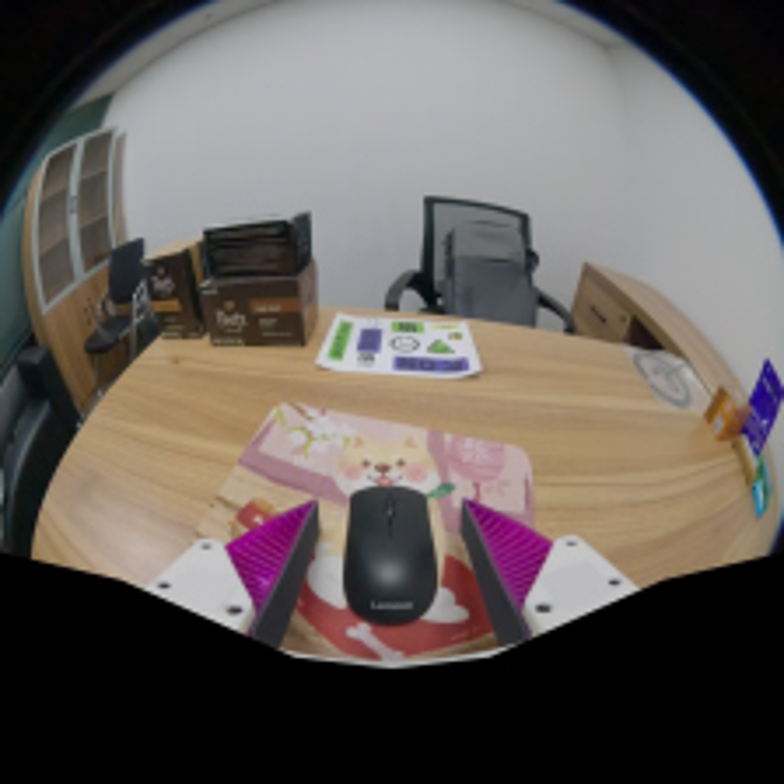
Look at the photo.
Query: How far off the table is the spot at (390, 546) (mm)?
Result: The spot at (390, 546) is 33 millimeters above the table.
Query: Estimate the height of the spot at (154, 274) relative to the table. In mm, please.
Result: Measured up from the table, the spot at (154, 274) is at 123 millimeters.
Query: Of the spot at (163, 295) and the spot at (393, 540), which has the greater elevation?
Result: Of the spot at (163, 295) and the spot at (393, 540), the spot at (163, 295) is higher.
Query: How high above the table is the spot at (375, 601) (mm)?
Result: Relative to the table, the height of the spot at (375, 601) is 31 millimeters.
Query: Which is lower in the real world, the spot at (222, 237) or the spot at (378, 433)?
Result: The one that's lower is the spot at (378, 433).
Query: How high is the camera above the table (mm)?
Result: The camera is 219 millimeters above the table.
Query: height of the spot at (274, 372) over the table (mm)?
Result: Relative to the table, the height of the spot at (274, 372) is 0 millimeters.
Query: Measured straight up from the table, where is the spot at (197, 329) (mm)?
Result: Relative to the table, the height of the spot at (197, 329) is 18 millimeters.
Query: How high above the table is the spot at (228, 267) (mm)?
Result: Measured up from the table, the spot at (228, 267) is at 114 millimeters.
